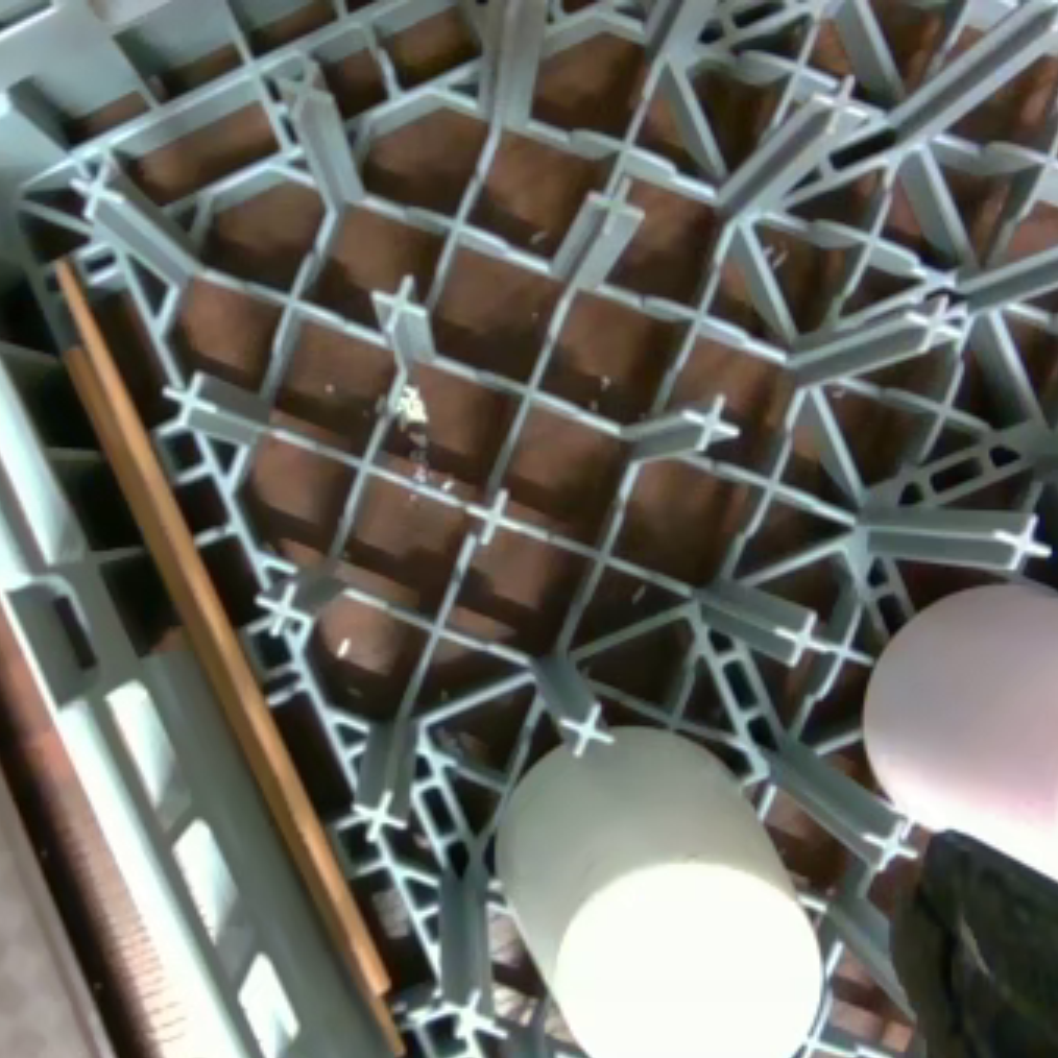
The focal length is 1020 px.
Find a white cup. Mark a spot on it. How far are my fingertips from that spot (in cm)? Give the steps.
Where the fingertips would meet: at (382, 931), depth ≈ 9.5 cm
White cup: at (668, 937), depth ≈ 22.0 cm
Forward = object depth − fingertip depth = 22.0 − 9.5 = 12.5 cm
Right of the fingertips ≈ 6.2 cm
Down from the fingertips ≈ 4.7 cm
Total distance = √(forward² + right² + down²) = √(12.5² + 6.2² + 4.7²) = 14.7 cm
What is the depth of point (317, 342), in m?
0.324
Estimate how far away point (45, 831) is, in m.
0.341
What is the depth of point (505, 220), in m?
0.316
